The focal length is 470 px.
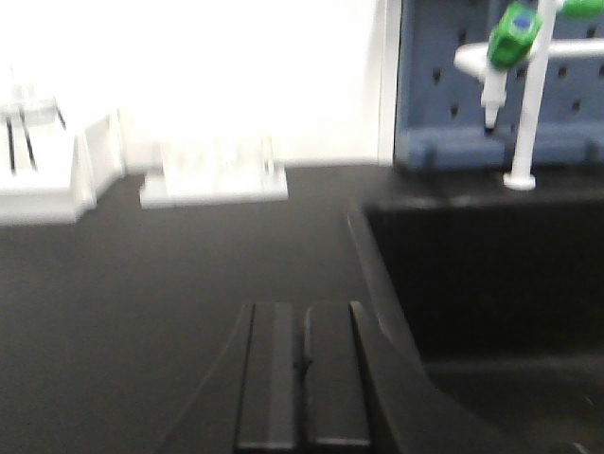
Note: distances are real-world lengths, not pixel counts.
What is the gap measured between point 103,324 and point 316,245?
237mm

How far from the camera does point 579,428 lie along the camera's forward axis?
25.05 inches

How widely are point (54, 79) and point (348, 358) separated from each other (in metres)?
0.847

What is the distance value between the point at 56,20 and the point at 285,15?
0.358 m

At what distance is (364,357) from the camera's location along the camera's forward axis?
0.307ft

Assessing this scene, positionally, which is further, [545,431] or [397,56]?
[397,56]

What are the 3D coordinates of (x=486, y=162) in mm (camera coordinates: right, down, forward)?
(287, -101, 732)

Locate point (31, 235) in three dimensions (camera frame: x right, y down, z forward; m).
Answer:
(-0.347, 0.011, 0.608)

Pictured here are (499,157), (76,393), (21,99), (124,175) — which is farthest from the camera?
(124,175)

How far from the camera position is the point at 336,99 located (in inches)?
31.28

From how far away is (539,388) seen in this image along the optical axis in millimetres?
699

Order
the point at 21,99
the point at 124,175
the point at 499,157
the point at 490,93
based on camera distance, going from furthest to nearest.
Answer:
the point at 124,175 → the point at 499,157 → the point at 21,99 → the point at 490,93

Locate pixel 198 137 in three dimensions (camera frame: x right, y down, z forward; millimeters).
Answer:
(-147, -126, 662)

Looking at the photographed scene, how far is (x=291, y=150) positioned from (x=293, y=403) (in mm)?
765

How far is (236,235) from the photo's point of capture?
0.581 metres

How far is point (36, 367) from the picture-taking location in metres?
0.372

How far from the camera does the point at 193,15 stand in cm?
73.4

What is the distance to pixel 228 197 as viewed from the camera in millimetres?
691

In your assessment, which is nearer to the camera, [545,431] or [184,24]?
[545,431]

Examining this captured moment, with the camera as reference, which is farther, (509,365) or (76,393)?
(509,365)

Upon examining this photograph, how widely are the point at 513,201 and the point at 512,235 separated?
0.163 feet

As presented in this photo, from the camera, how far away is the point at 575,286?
2.297 feet

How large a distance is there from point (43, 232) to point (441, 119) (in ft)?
2.043
